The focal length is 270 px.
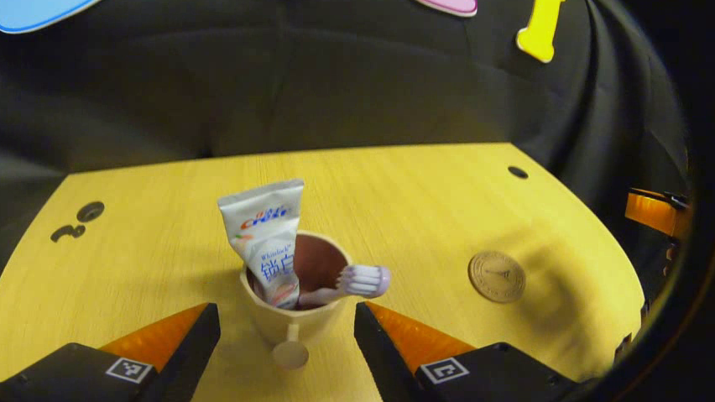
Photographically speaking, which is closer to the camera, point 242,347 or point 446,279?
point 242,347

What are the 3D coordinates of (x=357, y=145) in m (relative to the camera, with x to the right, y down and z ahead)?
(0.002, -0.116, 0.494)

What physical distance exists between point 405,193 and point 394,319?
0.315 meters

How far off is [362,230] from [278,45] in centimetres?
29.3

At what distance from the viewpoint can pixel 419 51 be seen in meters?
0.350

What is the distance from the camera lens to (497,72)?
427mm

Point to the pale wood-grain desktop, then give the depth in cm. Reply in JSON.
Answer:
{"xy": [424, 216], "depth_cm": 38.2}

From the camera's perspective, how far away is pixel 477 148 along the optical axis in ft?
2.091

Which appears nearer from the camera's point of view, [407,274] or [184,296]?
[184,296]

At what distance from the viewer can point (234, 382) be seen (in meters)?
0.159

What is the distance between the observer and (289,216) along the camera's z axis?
148mm

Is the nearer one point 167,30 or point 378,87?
point 167,30

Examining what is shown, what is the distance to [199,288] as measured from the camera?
0.751 feet

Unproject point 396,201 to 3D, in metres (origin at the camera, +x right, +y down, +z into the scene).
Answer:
(0.060, 0.000, 0.405)

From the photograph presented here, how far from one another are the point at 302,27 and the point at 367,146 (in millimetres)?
281

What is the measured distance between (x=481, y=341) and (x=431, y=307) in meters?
0.076

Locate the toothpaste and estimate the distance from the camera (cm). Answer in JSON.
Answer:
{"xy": [268, 238], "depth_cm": 14.4}

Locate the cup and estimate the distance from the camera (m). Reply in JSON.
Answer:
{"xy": [289, 317], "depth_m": 0.144}

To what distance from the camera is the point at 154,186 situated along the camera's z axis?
34.7 cm

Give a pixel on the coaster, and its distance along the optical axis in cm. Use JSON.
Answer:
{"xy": [496, 276], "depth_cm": 29.8}

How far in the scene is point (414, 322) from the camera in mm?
122

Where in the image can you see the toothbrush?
[358,281]
